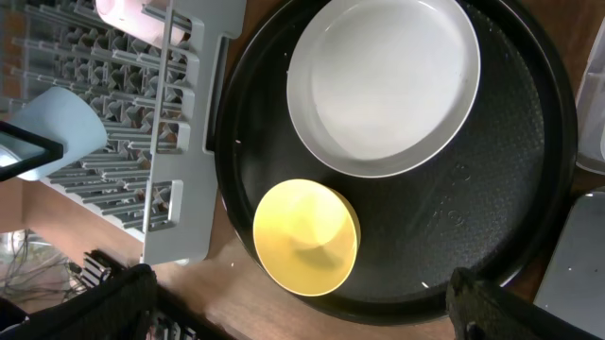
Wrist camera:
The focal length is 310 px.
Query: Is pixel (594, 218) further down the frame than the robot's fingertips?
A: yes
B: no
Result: B: no
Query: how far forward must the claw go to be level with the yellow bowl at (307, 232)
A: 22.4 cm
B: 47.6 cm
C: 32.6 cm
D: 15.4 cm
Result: A: 22.4 cm
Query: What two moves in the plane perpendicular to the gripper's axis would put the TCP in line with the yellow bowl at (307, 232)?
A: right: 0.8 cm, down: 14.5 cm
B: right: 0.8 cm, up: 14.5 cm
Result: A: right: 0.8 cm, down: 14.5 cm
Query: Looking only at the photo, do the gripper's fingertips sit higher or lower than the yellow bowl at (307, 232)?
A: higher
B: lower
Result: B: lower
